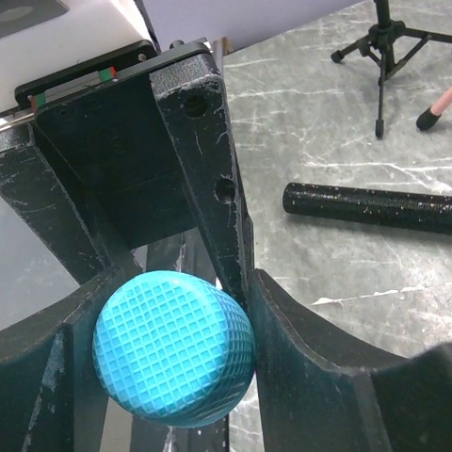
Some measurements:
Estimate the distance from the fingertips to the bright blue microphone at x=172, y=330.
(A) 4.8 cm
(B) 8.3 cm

A

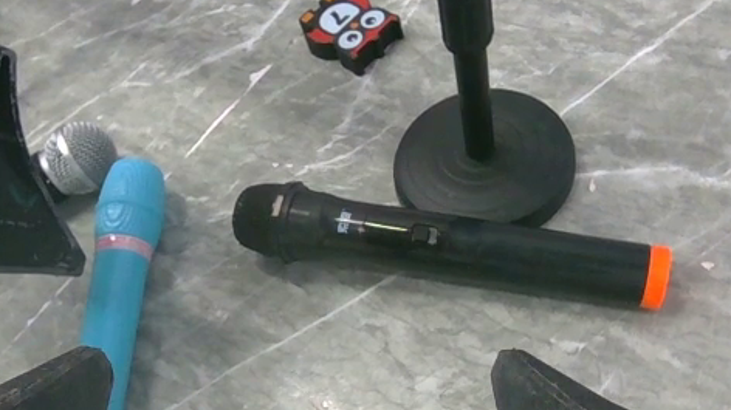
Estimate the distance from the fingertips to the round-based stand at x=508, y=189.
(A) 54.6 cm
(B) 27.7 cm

B

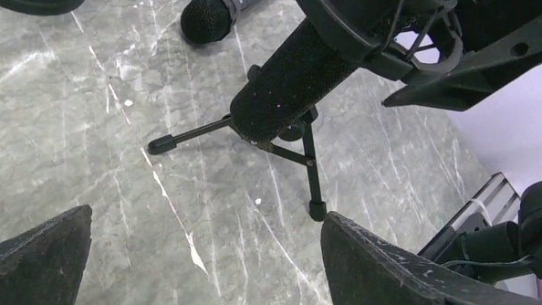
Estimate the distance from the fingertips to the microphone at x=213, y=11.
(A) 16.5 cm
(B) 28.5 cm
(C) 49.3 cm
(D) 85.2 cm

B

